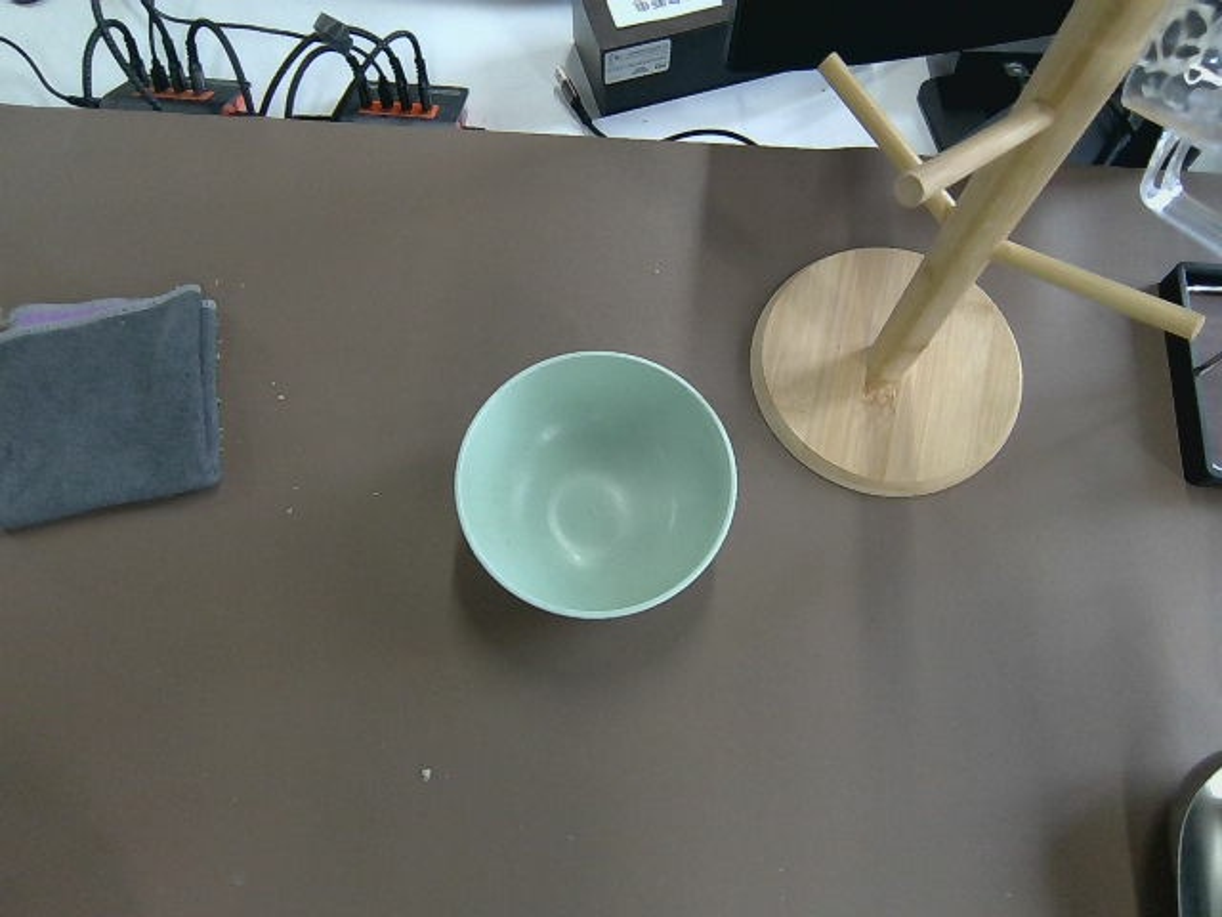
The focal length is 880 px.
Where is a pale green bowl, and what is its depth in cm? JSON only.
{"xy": [596, 482], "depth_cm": 46.5}
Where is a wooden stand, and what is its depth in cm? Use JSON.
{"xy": [884, 358], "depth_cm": 46.5}
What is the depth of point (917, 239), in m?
0.53
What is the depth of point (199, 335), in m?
0.50
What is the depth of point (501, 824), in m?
0.42
